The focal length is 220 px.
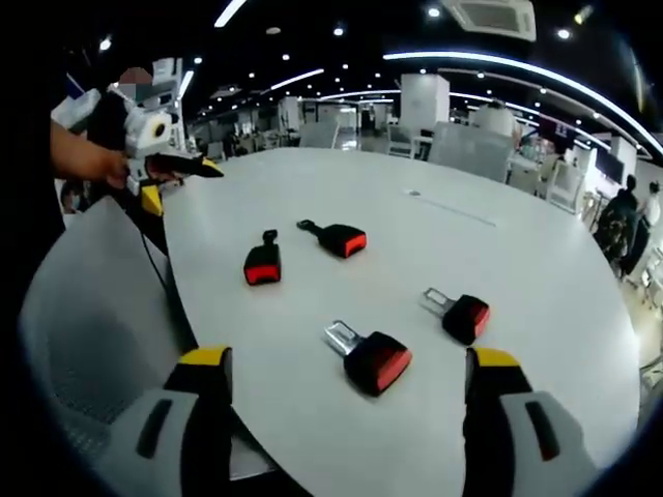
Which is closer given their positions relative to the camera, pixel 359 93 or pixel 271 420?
pixel 271 420

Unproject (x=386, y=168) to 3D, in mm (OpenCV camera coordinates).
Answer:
(205, -363, 871)

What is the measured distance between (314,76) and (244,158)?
5450 millimetres

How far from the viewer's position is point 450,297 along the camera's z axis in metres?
0.26

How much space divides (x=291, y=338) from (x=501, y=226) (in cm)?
54.2

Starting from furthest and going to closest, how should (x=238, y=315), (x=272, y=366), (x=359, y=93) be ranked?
(x=359, y=93)
(x=238, y=315)
(x=272, y=366)

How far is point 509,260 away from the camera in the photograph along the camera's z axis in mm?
324

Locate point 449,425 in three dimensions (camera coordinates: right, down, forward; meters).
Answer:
(0.097, 0.151, 0.129)

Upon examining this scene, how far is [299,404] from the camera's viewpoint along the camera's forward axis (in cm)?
15.7

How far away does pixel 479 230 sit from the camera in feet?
1.38

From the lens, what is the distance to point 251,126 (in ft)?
18.12

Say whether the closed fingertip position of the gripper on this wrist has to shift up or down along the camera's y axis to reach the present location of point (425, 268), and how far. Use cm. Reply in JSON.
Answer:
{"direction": "up", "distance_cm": 3.8}

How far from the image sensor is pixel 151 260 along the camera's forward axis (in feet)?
0.94

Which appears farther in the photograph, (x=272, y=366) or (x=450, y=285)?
(x=450, y=285)

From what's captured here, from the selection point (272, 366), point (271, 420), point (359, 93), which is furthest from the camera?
point (359, 93)

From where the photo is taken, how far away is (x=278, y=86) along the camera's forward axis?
4865 mm

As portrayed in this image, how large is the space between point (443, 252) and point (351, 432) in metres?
0.31

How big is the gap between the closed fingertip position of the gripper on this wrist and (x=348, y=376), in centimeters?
7.6

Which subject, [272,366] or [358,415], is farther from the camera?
[272,366]

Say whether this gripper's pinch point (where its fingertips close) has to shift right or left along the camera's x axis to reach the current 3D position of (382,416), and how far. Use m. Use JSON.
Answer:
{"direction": "right", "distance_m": 0.033}

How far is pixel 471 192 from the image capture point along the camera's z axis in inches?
25.55

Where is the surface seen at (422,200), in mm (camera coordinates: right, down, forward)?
(224, -142, 548)

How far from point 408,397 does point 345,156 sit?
1.16 meters

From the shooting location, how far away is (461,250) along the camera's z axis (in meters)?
0.35

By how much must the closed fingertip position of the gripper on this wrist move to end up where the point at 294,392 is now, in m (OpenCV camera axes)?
(-0.044, 0.065, 0.041)

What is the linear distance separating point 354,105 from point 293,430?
23.041ft

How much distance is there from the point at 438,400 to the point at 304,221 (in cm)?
38.1
